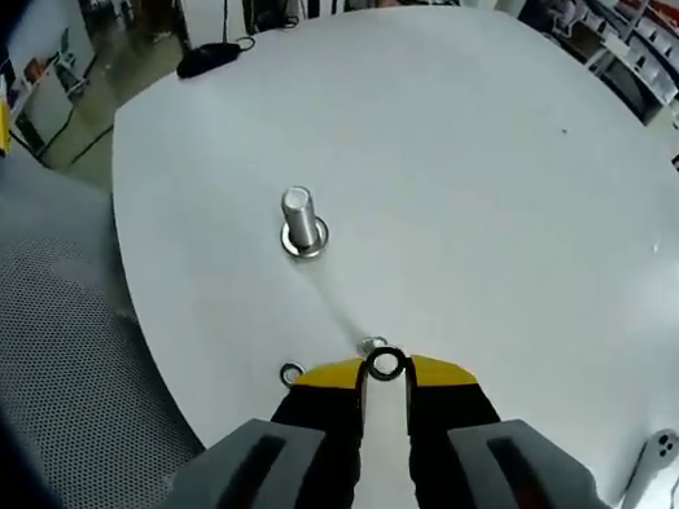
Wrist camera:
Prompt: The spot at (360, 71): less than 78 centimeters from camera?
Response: Yep.

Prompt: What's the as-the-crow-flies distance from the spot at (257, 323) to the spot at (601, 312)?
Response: 344 millimeters.

